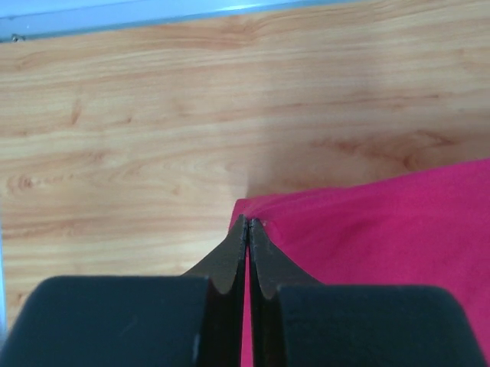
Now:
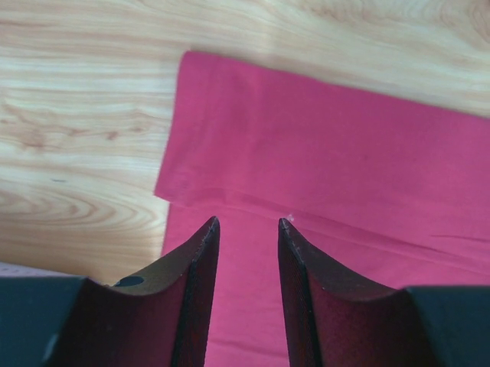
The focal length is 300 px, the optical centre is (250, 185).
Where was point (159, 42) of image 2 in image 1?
[191, 218]
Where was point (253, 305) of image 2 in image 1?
out of view
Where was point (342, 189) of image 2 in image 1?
hidden
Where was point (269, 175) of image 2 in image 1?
hidden
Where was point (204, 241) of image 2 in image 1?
on the gripper
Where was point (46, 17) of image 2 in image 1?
[113, 213]
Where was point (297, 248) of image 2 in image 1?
on the gripper
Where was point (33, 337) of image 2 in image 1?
on the gripper
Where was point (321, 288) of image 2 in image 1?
on the gripper
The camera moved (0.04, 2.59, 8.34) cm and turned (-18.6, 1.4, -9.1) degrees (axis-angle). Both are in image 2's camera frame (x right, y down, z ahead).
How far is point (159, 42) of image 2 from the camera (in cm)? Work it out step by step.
In image 1: (191, 218)
Lens distortion: small
With the camera's turn undone = (191, 218) rotated by (18.6, -1.4, 9.1) degrees = (185, 109)
Shift in y = 109 - 42 = 67 px
Pixels from centre = 109 - 185 = -76 px
Depth = (focal length * move down - pixels from centre * move ahead) / shift = (300 * 2.59 - (-76) * 8.34) / 67 = (777 - (-633.84)) / 67 = 1410.84 / 67 = 21.1 cm
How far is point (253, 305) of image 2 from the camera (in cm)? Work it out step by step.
In image 1: out of view, so can't triangulate
Depth by eye ~ 26.4 cm
